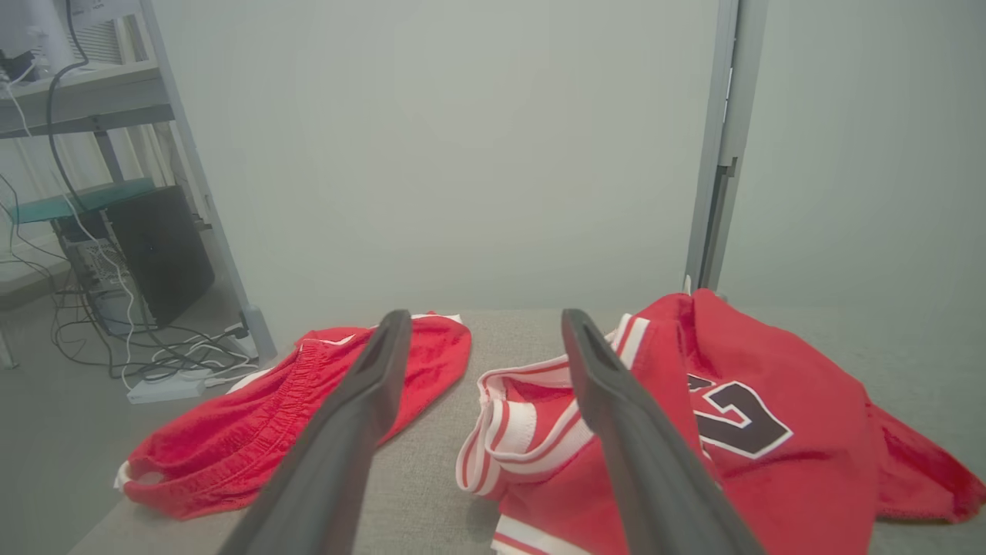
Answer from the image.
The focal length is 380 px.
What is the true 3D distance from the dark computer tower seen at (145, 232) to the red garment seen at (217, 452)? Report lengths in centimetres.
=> 145.8 centimetres or so.
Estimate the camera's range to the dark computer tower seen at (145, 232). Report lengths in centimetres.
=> It's 125.9 centimetres away.
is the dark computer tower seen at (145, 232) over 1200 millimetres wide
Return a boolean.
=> False
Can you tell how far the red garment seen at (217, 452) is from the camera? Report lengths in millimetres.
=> The depth is 260 millimetres.
